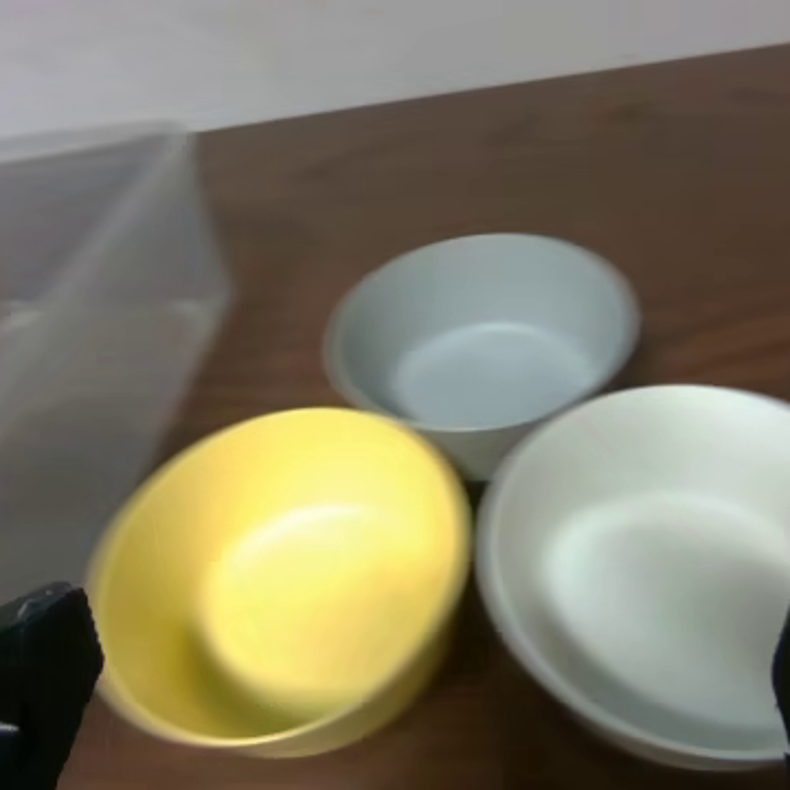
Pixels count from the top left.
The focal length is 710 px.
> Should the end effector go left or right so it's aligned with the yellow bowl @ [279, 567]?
left
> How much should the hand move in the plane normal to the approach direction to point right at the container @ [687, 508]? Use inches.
right: 3.6 in and down: 2.8 in
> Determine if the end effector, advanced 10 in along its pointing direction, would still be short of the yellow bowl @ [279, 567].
nope
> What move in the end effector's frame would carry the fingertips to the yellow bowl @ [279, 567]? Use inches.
left: 2.2 in, down: 4.0 in and forward: 5.7 in
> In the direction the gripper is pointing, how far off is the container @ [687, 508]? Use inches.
around 5.5 in
